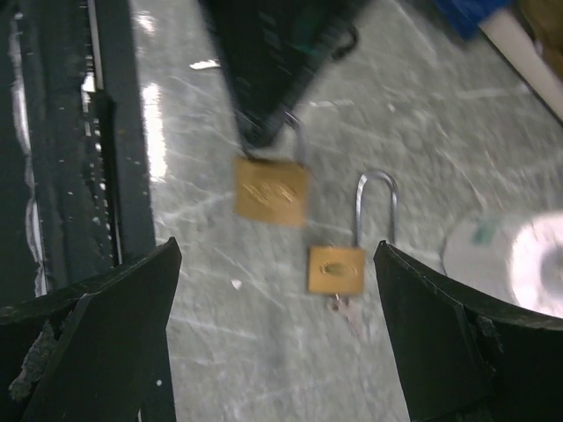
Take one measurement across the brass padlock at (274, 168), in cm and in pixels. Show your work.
Real size ≈ 3.4 cm
Edge pixels: (236, 168), (307, 169)
Apparent size = √((307 - 236)² + (169 - 168)²) = 71 px
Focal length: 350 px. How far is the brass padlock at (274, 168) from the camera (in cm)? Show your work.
Distance = focal length · real size / apparent size = 350 · 3.4 / 71 = 16.8 cm
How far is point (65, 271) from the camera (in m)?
0.32
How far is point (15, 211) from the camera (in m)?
0.31
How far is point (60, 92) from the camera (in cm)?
32.3
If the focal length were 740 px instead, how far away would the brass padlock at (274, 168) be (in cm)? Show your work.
Distance = focal length · real size / apparent size = 740 · 3.4 / 71 = 35.4 cm
